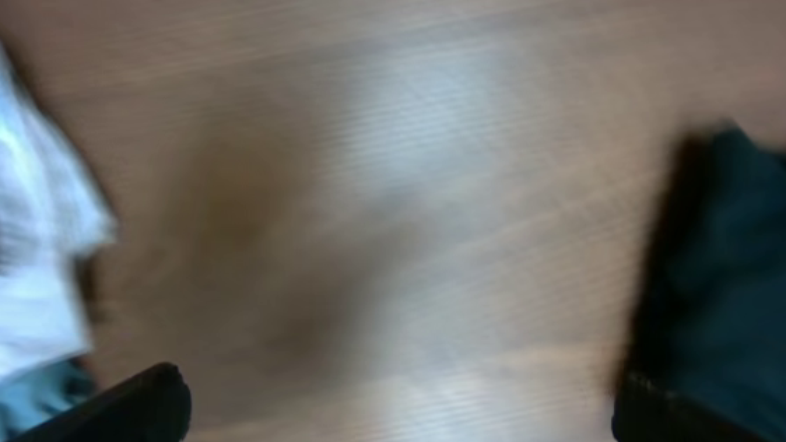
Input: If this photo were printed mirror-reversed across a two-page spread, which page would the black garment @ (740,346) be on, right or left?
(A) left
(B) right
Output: A
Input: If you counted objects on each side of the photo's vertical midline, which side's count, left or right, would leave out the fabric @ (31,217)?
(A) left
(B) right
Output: B
